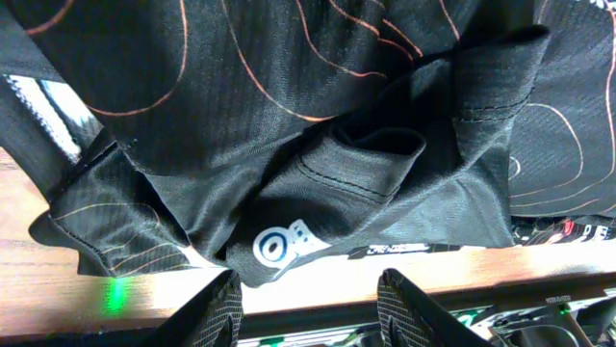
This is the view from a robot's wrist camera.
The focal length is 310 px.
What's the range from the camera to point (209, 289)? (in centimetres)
~7.7 centimetres

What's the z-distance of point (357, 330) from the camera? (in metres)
~0.324 metres

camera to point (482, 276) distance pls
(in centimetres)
~33.9 centimetres

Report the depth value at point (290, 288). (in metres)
~0.256 metres

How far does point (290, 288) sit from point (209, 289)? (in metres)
~0.190 metres

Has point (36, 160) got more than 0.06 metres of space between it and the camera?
Yes

